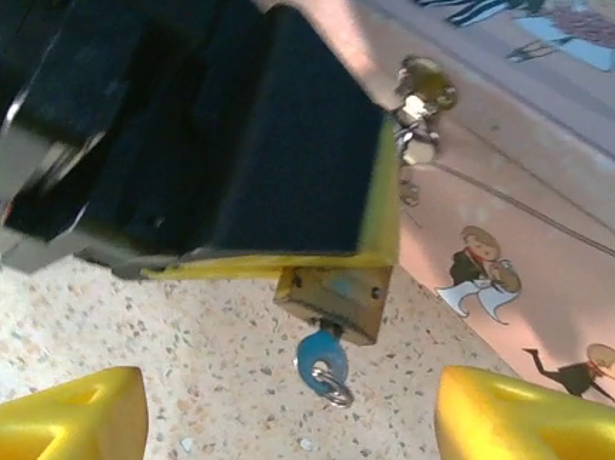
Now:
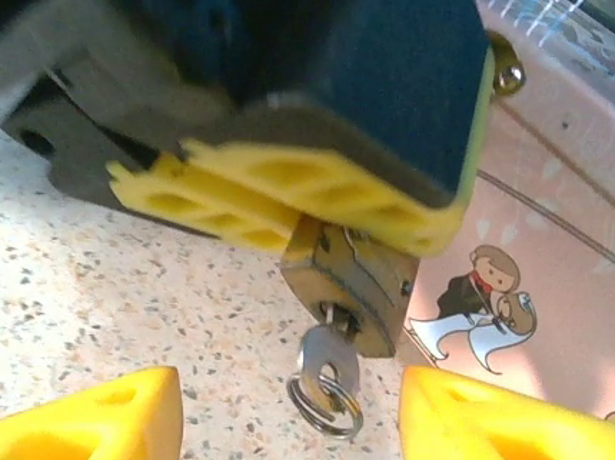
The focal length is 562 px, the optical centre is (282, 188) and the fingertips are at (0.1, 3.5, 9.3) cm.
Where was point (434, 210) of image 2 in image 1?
[350, 257]
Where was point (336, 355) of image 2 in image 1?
[327, 352]
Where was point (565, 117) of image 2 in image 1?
[492, 121]
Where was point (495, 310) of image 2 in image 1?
[490, 275]
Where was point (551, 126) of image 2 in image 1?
[485, 129]
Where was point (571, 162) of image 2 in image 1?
[507, 155]
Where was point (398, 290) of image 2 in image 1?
[368, 296]
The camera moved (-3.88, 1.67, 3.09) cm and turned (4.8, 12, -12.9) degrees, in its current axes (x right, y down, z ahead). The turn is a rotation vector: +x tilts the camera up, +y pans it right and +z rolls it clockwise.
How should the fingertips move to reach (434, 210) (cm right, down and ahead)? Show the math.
In image 1: (350, 257)
Lens distortion: small
Corrected for the turn = (350, 257) rotated by (-4.8, -12, 12.9) degrees = (210, 306)
Disparity in x = 210 − 434 = -224 px
Pixels from centre = 210 − 282 = -72 px
Depth = (focal length × move right − pixels from centre × move ahead) / disparity = (562 × (-3.88) − (-72) × 3.09) / (-224) = (-2180.56 − (-222.48)) / (-224) = -1958.08 / (-224) = 8.7 cm
Right of the camera = (x − centre x) × depth / focal length = (434 − 282) × 8.7 / 562 = 2.4 cm
Down from the camera = (y − centre y) × depth / focal length = (210 − 188) × 8.7 / 562 = 0.3 cm
From the fingertips = (right, down, depth) − fingertips = (2.4, 0.3, 8.7) − (0.1, 3.5, 9.3) = (2.3, -3.2, -0.6) cm
Is that point where the fingertips would close? no
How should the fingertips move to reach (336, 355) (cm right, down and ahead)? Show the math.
In image 1: (327, 352)
Lens distortion: small
Corrected for the turn = (327, 352) rotated by (-4.8, -12, 12.9) degrees = (164, 399)
Disparity in x = 164 − 336 = -172 px
Pixels from centre = 164 − 282 = -118 px
Depth = (focal length × move right − pixels from centre × move ahead) / disparity = (562 × (-3.88) − (-118) × 3.09) / (-172) = (-2180.56 − (-364.62)) / (-172) = -1815.94 / (-172) = 10.6 cm
Right of the camera = (x − centre x) × depth / focal length = (336 − 282) × 10.6 / 562 = 1.0 cm
Down from the camera = (y − centre y) × depth / focal length = (355 − 188) × 10.6 / 562 = 3.1 cm
From the fingertips = (right, down, depth) − fingertips = (1.0, 3.1, 10.6) − (0.1, 3.5, 9.3) = (0.9, -0.4, 1.3) cm
Is that point where the fingertips would close? maybe
